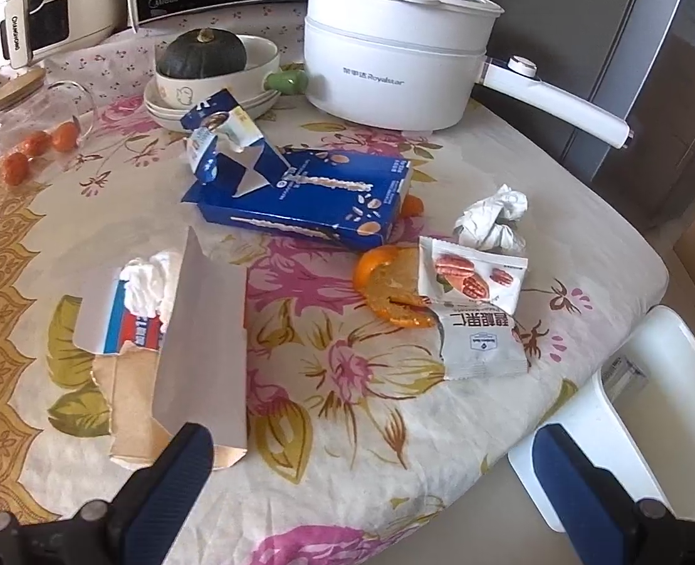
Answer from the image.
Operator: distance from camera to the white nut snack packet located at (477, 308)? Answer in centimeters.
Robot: 24.8
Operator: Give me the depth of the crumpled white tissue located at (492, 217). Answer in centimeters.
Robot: 28.6
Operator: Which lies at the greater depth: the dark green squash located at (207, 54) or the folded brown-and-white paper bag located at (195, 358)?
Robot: dark green squash
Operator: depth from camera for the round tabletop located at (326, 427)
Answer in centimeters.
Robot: 21.6
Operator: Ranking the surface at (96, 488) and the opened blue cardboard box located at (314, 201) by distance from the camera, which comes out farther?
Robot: opened blue cardboard box located at (314, 201)
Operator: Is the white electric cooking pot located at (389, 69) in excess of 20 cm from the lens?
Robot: Yep.
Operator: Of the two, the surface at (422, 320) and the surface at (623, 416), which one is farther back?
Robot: surface at (623, 416)
